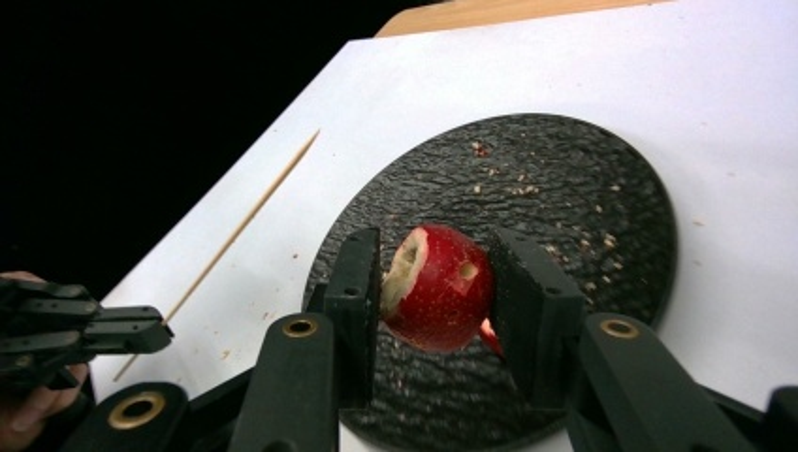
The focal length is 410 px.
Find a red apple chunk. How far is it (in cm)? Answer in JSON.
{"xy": [437, 287], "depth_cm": 8.8}
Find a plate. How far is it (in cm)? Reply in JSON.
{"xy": [567, 189], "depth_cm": 21.9}
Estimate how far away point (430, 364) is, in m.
0.204
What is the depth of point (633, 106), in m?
0.246
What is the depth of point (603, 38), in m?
0.298
